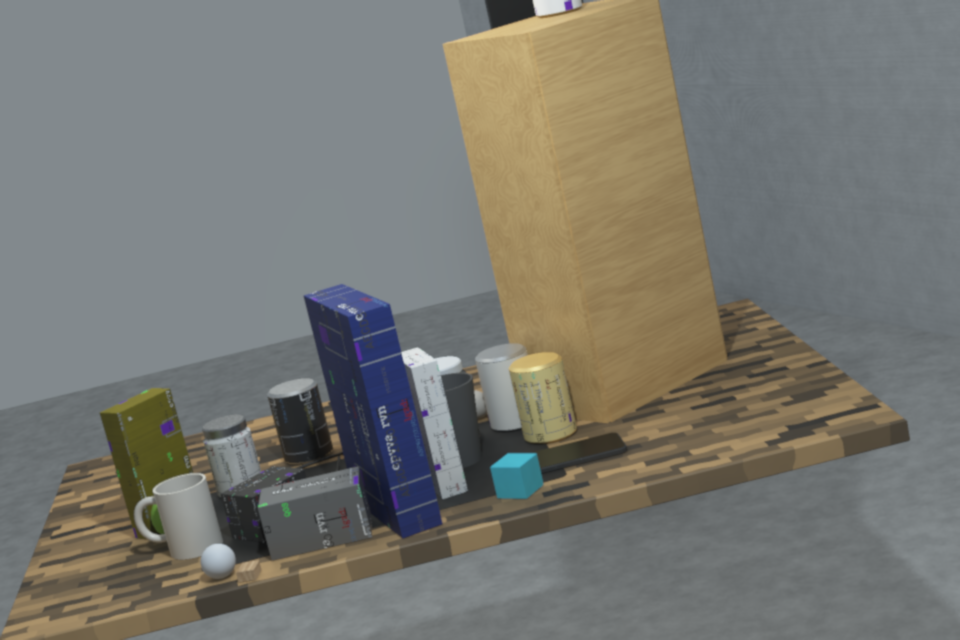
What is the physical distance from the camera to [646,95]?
7.739 feet

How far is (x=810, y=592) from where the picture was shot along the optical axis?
3.56 metres

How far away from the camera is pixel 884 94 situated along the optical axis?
16.199ft

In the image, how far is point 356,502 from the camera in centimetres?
209.5

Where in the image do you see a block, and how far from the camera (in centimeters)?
[248,571], 205.3 centimeters

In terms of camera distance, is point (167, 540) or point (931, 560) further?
point (931, 560)

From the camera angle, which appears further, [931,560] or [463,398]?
[931,560]

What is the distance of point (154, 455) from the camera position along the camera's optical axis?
2281 millimetres

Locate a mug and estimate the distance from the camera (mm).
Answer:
(183, 516), 2164 mm

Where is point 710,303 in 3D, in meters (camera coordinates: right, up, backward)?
(0.335, 0.024, -2.466)

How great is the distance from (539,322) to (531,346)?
0.152 feet

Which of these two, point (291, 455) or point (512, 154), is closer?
point (512, 154)

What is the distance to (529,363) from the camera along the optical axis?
230.2cm

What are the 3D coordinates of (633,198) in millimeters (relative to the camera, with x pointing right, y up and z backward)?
(213, 168, -2350)

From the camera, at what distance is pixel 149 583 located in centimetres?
212.5

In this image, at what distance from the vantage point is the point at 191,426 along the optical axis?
19.275ft

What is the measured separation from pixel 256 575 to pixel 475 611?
1836 mm

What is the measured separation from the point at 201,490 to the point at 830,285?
361.5 centimetres

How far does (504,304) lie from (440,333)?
3.96m
